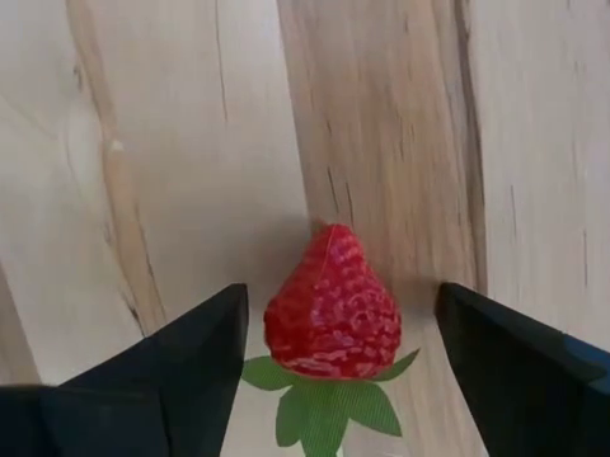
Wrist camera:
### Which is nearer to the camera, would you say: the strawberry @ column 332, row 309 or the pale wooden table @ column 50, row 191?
The strawberry, by the look of it.

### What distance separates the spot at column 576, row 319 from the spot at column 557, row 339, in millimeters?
Straight line: 49 mm.

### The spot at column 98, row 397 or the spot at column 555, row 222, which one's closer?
The closer one is the spot at column 98, row 397.

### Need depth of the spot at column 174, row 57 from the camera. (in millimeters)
Looks like 101 mm.

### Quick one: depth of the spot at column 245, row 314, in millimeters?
Roughly 98 mm.

